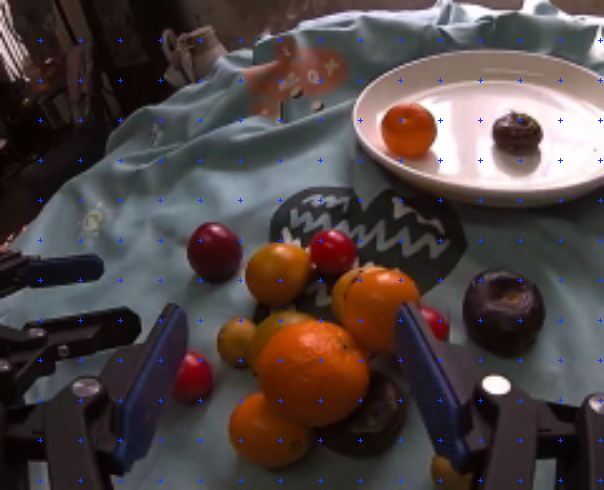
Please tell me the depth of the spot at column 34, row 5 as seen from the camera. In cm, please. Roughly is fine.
About 149 cm.
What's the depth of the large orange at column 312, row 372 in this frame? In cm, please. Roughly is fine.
About 14 cm.
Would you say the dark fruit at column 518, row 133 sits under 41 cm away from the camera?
Yes.
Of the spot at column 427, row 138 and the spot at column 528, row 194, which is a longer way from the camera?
The spot at column 427, row 138.
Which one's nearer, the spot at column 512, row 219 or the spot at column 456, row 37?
The spot at column 512, row 219.
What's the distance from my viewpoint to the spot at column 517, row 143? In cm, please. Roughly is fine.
About 26 cm.
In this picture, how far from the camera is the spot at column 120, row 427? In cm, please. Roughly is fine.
About 7 cm.
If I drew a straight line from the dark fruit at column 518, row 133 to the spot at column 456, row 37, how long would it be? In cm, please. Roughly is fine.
About 20 cm.
